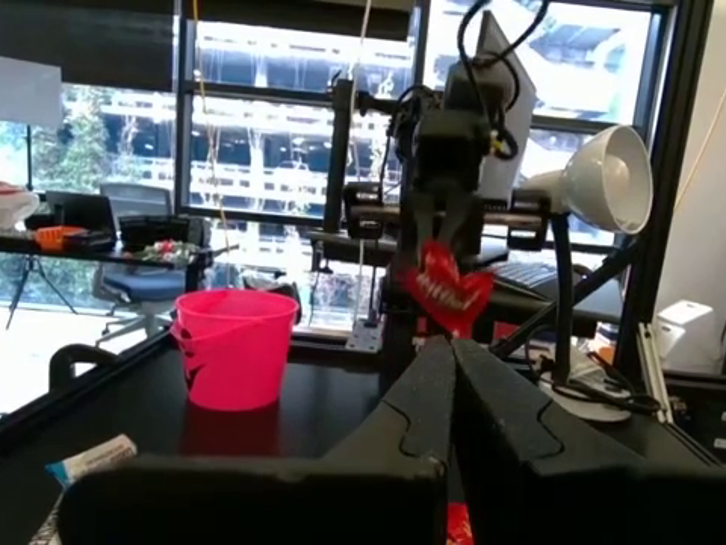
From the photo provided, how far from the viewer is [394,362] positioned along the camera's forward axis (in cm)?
75.3

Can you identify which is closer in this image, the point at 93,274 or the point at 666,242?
the point at 666,242

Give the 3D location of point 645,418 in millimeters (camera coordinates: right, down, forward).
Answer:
(379, 196, 633)

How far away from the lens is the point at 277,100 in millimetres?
3368

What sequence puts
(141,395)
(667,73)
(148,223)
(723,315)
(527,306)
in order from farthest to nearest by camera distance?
(723,315) → (148,223) → (527,306) → (667,73) → (141,395)

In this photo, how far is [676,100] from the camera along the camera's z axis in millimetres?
667

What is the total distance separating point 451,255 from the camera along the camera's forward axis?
379 millimetres

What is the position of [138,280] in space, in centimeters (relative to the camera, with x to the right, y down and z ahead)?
(-130.0, 4.9, 290.3)

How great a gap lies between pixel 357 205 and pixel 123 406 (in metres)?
0.35

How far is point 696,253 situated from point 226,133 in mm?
3199

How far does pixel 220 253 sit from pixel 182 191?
4.262ft

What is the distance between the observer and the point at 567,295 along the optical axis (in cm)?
65.3

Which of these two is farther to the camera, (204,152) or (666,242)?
(204,152)

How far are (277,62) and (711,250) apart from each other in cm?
308.4

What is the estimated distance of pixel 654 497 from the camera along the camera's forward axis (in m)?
0.03

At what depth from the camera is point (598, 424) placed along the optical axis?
60.7 centimetres

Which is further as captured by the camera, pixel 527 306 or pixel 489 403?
pixel 527 306

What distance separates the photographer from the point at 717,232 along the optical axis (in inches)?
116.45

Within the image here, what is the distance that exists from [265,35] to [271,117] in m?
0.53

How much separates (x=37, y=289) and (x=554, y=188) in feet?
12.19

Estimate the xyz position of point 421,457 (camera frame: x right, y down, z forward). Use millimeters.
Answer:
(7, 22, 57)

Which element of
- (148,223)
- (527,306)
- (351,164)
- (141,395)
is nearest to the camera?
(141,395)

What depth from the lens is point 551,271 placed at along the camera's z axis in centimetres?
125.2
